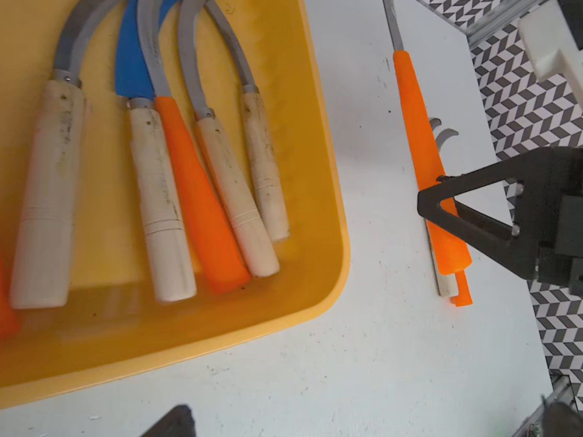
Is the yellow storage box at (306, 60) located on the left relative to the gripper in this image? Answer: yep
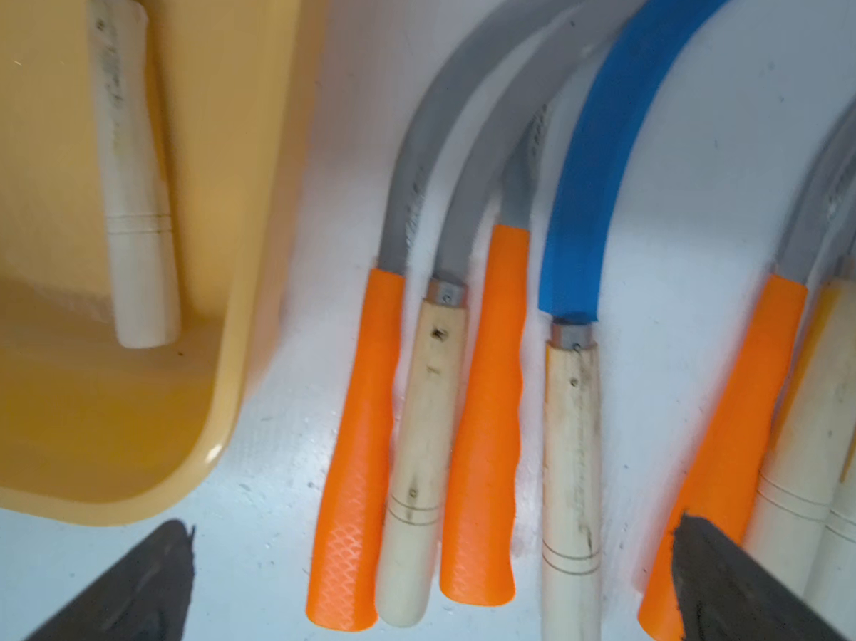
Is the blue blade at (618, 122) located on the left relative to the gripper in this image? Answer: nope
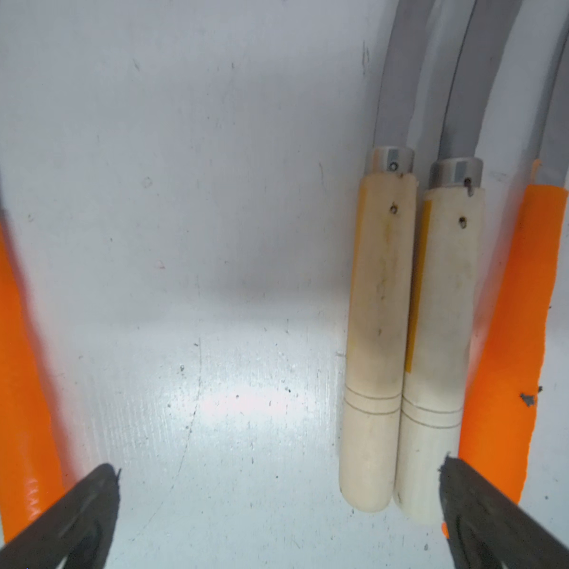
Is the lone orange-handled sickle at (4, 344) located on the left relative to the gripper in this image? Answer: yep
